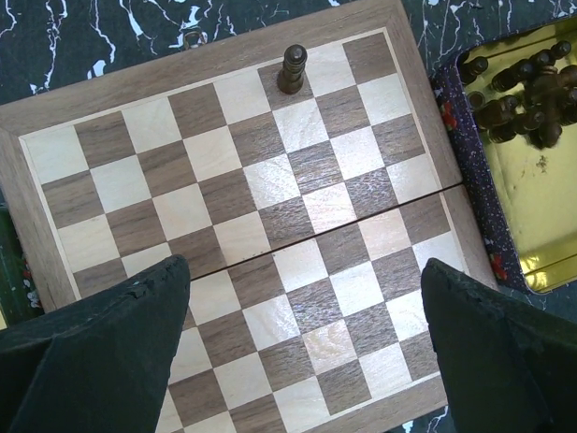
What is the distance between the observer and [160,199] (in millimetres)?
265

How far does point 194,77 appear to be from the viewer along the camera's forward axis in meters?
0.27

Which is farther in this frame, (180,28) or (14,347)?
(180,28)

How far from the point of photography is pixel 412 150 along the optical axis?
10.87 inches

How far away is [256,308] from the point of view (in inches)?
10.54

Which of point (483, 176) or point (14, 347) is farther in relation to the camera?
point (483, 176)

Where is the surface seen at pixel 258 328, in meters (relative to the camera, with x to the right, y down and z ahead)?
(-0.019, 0.074, 0.268)

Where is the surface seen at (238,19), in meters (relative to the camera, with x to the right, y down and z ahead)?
(-0.036, -0.143, 0.296)

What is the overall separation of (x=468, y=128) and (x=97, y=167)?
0.784 ft

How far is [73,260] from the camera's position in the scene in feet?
0.85

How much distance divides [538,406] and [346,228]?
0.667 feet

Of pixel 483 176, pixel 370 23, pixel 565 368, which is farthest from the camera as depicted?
pixel 370 23

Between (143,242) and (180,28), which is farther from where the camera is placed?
(180,28)

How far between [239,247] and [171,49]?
5.94 inches

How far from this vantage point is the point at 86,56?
28.8 cm

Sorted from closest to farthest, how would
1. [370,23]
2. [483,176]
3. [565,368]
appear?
[565,368] < [483,176] < [370,23]

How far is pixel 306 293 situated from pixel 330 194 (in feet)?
0.22

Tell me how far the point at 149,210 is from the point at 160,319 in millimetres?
156

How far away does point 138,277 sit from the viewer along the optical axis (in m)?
0.12

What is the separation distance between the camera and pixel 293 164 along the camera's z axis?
0.889ft

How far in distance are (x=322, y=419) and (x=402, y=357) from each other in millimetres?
69

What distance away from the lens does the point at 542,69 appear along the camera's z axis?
11.36 inches

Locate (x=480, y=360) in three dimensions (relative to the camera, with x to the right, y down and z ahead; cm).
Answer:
(4.7, 3.5, 9.6)
